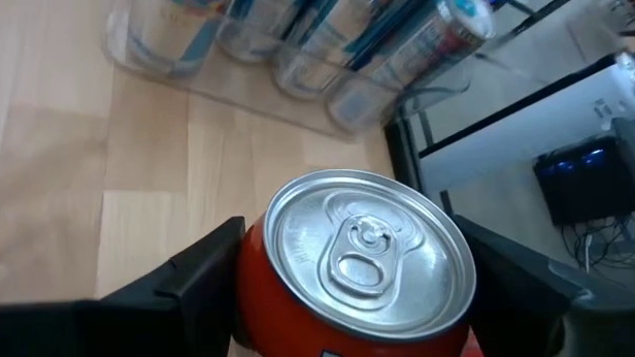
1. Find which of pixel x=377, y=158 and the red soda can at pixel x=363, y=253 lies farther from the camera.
Pixel x=377, y=158
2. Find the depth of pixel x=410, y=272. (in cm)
~8.0 centimeters
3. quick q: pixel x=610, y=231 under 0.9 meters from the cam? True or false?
False
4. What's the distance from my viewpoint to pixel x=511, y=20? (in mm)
~2861 millimeters
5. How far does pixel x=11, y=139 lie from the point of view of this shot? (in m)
~0.174 meters
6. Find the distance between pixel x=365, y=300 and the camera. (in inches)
~2.9 inches
